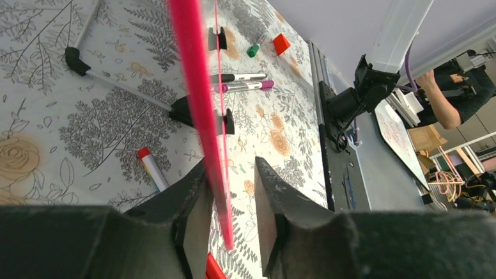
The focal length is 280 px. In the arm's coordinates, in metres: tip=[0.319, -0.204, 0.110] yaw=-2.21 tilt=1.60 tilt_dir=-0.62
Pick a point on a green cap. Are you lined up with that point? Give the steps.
Green cap: pixel (252, 51)
Where the gripper would land if lowered vertically: (147, 221)
Gap right in the picture ≈ 0.114 m
Gap up in the picture ≈ 0.334 m
Picture right, in the arm's axes = (cos(yaw), sin(yaw)) = (cos(-2.21), sin(-2.21)) = (-0.597, -0.803)
Picture up, in the arm's axes = (-sin(yaw), cos(yaw)) = (0.803, -0.597)
Move = gap right · picture right + gap up · picture up = 0.114 · (-0.597, -0.803) + 0.334 · (0.803, -0.597) = (0.200, -0.291) m
New position = tip + move = (0.319, -0.204) + (0.200, -0.291) = (0.519, -0.495) m
Distance to move = √(0.200² + (-0.291)²) = 0.353 m
Lined up (within 0.02 m)? 0.353 ≥ 0.02, so no
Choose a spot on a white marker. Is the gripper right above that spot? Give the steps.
White marker: pixel (144, 154)
Where the gripper would land if lowered vertically: (147, 221)
Gap right in the picture ≈ -0.018 m
Gap up in the picture ≈ 0.049 m
Picture right, in the arm's axes = (cos(yaw), sin(yaw)) = (cos(-2.21), sin(-2.21)) = (-0.597, -0.803)
Picture up, in the arm's axes = (-sin(yaw), cos(yaw)) = (0.803, -0.597)
Move = gap right · picture right + gap up · picture up = -0.018 · (-0.597, -0.803) + 0.049 · (0.803, -0.597) = (0.050, -0.015) m
New position = tip + move = (0.319, -0.204) + (0.050, -0.015) = (0.369, -0.219) m
Distance to move = √(0.050² + (-0.015)²) = 0.052 m
Lined up (within 0.02 m)? 0.052 ≥ 0.02, so no
